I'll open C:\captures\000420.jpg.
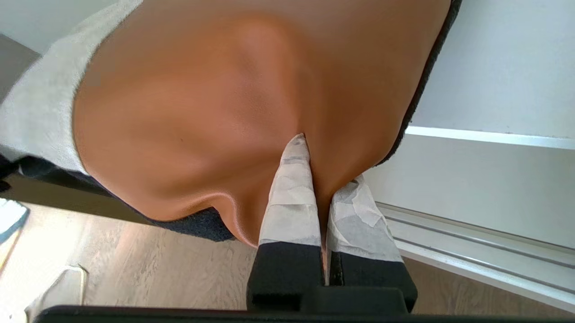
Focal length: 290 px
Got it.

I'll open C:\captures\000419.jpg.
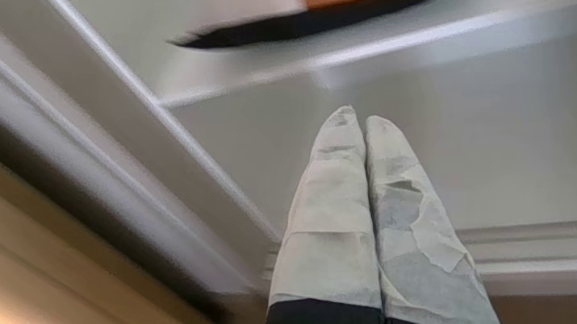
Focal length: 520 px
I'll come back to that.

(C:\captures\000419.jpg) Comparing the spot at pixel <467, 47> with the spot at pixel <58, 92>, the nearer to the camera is the spot at pixel <58, 92>.
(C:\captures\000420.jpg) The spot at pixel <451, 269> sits 61.4 cm from the camera.
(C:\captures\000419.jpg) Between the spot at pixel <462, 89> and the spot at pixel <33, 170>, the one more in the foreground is the spot at pixel <33, 170>.
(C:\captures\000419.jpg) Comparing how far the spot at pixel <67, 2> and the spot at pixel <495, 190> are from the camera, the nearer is the spot at pixel <67, 2>.
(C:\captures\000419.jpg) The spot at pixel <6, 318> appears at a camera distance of 128.1 cm.
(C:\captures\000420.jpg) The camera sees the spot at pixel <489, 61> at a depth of 22.4 cm.
